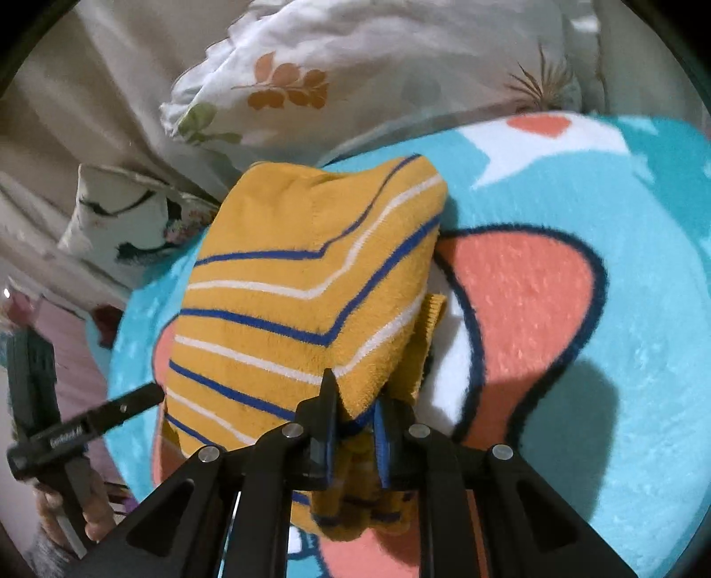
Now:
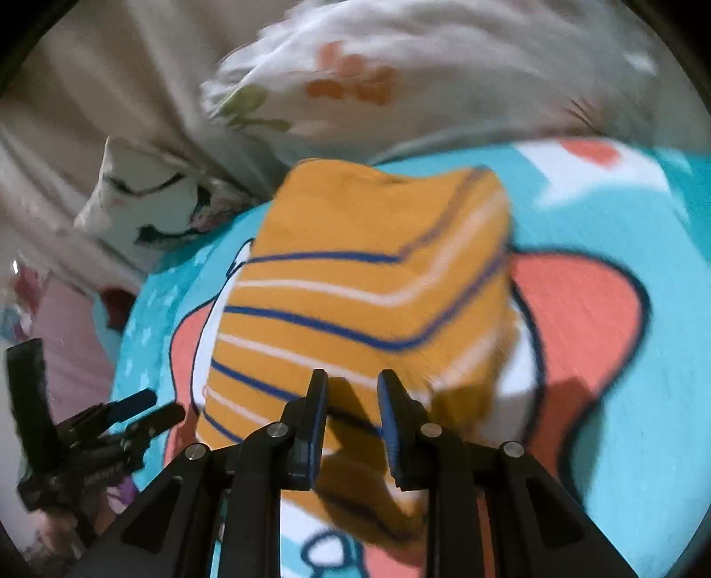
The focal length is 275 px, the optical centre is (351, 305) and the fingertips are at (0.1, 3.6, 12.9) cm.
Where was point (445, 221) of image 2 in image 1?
[366, 211]
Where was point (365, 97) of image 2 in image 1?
[302, 102]
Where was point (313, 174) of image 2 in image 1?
[256, 178]
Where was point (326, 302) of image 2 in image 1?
[255, 299]
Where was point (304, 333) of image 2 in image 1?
[238, 329]
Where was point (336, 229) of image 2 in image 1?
[270, 232]
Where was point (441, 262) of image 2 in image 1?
[354, 252]
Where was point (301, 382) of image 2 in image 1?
[238, 377]
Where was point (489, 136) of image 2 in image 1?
[434, 124]
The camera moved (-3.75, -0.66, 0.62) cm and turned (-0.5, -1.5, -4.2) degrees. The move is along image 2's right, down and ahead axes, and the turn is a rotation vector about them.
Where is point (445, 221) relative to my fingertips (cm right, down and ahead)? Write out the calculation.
In image 1: (366, 211)
Lens distortion: too large to triangulate
Depth ≈ 13.7 cm
Right of the camera ≈ 5.1 cm
Down from the camera ≈ -4.6 cm
From the fingertips = (right, down, depth) - fingertips = (5.1, -4.6, 13.7) - (0.1, 3.6, 12.9) = (5.0, -8.2, 0.8) cm
Would closing now pinch that exact spot? no
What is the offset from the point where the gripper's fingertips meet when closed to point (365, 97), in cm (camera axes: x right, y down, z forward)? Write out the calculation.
In image 1: (302, 102)
Lens distortion: too large to triangulate
Depth ≈ 18.9 cm
Right of the camera ≈ 1.2 cm
Down from the camera ≈ -18.2 cm
From the fingertips = (right, down, depth) - fingertips = (1.2, -18.2, 18.9) - (0.1, 3.6, 12.9) = (1.1, -21.8, 6.0) cm
Would closing now pinch that exact spot? no
